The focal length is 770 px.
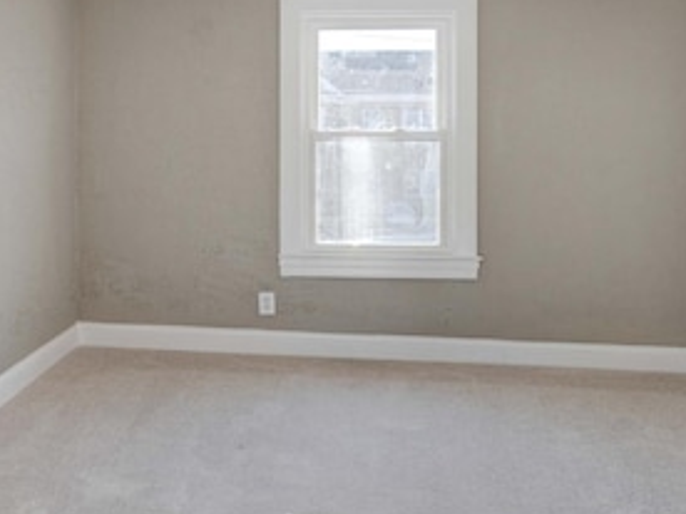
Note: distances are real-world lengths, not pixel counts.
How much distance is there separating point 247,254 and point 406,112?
48.1 inches

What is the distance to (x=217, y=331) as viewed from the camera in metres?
4.51

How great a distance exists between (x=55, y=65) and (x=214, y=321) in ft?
5.59

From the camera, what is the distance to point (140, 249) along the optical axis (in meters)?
4.48

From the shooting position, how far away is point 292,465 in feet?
10.2

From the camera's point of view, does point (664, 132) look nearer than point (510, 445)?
No

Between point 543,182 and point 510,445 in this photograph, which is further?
point 543,182

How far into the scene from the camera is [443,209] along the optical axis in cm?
439

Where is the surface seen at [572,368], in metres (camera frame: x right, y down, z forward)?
(1.24, 0.59, 4.42)

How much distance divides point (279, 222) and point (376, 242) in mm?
564

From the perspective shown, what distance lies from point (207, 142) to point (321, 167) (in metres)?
0.68

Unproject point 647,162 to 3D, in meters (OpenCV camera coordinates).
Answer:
(1.65, -0.53, 4.29)

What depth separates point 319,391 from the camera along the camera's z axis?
395 cm

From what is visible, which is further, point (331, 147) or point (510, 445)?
point (331, 147)

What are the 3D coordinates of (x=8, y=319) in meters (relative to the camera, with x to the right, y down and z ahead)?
(-1.61, 0.29, 3.66)

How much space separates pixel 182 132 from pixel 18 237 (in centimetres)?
112

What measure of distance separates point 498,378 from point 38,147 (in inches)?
106

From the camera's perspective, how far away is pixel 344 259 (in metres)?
4.40

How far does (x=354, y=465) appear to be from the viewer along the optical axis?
3.14m

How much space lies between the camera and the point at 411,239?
443 centimetres

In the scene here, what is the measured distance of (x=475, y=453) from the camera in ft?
10.8
